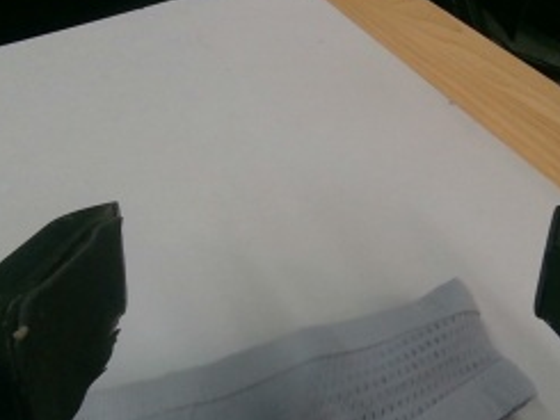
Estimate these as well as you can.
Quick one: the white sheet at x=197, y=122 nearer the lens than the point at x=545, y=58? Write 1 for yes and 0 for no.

1

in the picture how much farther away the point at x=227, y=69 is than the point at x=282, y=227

Around 8.2 cm

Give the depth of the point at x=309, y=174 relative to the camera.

Around 25.9 cm

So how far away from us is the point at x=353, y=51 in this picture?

Around 33.1 cm

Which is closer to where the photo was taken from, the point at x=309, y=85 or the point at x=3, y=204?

The point at x=3, y=204

